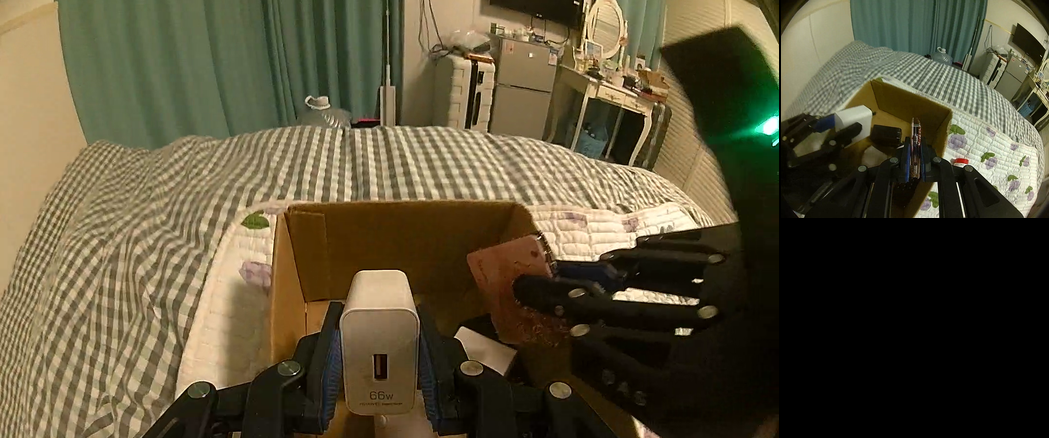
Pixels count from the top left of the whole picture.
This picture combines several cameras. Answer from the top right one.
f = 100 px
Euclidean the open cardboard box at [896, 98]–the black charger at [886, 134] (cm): 7.8
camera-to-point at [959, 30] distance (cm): 127.4
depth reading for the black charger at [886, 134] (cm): 20.9
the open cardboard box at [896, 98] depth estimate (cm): 21.4
